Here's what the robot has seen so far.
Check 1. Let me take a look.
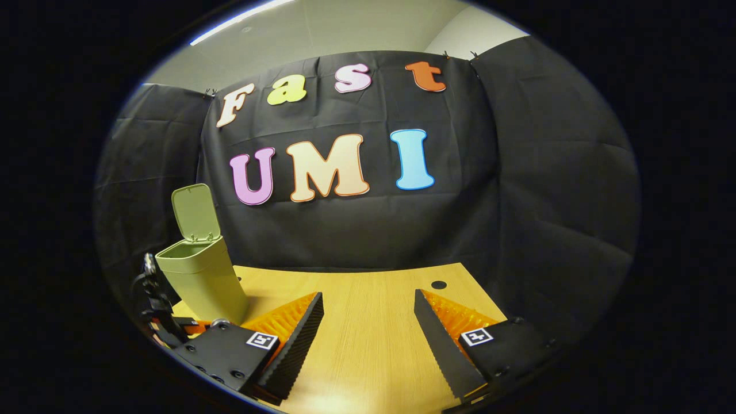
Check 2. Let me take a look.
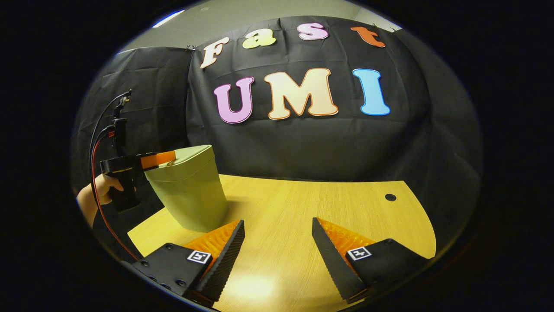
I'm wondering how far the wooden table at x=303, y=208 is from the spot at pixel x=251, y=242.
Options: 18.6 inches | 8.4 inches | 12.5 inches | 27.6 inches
8.4 inches
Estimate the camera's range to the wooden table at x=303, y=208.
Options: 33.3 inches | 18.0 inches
18.0 inches
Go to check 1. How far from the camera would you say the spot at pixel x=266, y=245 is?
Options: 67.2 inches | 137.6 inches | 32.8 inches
32.8 inches
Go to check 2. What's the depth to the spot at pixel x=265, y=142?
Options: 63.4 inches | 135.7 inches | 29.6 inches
29.6 inches
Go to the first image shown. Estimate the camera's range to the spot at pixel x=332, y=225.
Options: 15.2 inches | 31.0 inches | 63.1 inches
31.0 inches
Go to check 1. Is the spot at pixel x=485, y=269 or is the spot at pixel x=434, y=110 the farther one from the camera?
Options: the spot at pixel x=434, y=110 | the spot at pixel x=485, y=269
the spot at pixel x=485, y=269
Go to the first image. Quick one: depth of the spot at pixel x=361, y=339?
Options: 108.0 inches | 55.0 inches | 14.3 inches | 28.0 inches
14.3 inches
